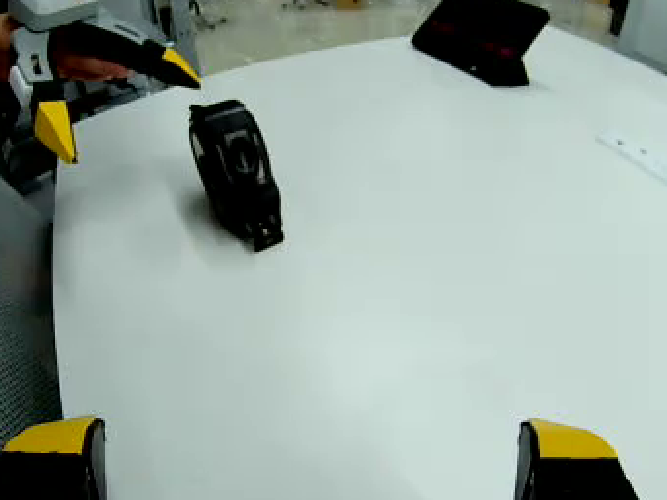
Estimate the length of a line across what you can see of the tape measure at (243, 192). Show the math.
Real span ≈ 10.8 cm
Edges: (214, 105), (262, 249)
Apparent span = √((262 - 214)² + (249 - 105)²) = 152 px
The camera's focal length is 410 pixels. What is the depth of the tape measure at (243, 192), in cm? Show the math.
Distance = focal length × real span / apparent span = 410 × 10.8 / 152 = 29.1 cm
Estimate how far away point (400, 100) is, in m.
0.482
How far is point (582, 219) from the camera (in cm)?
30.3
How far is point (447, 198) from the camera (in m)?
0.332
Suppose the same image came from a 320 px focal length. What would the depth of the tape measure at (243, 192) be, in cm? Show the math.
Distance = focal length × real span / apparent span = 320 × 10.8 / 152 = 22.7 cm
